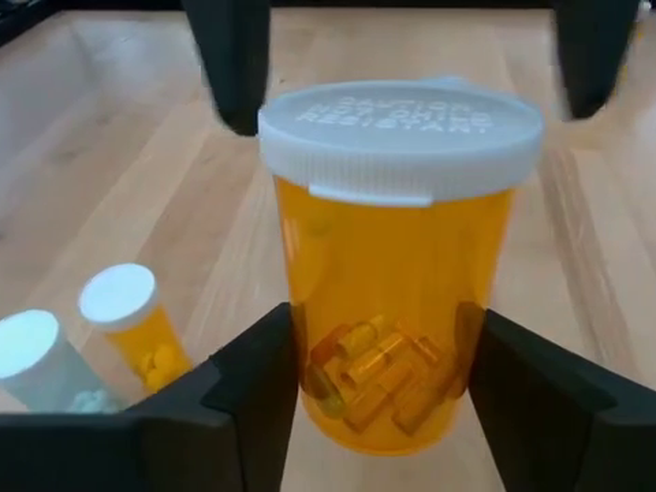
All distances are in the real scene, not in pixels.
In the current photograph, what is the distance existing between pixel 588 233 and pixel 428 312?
0.22 metres

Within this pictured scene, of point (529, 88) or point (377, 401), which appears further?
point (529, 88)

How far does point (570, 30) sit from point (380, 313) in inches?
2.24

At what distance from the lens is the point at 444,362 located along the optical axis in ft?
0.26

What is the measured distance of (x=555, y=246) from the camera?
0.24 meters

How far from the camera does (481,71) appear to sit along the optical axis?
390mm

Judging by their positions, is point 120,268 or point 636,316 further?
point 636,316

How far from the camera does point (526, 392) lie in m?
0.07

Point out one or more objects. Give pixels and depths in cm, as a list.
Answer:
- small orange bottle (129, 321): 15.1 cm
- large orange medicine bottle (394, 260): 6.5 cm

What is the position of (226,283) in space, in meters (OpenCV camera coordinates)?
(-0.054, 0.020, 0.236)

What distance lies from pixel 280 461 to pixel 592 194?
0.859ft

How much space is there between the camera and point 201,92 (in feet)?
1.28

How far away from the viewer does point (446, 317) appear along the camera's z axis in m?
0.07

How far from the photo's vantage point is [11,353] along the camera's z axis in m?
0.14

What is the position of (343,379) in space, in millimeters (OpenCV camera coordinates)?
(3, 24, 80)

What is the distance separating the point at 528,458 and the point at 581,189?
0.811 ft

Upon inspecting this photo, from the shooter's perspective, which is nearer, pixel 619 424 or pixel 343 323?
pixel 619 424

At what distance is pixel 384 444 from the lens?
0.282 feet
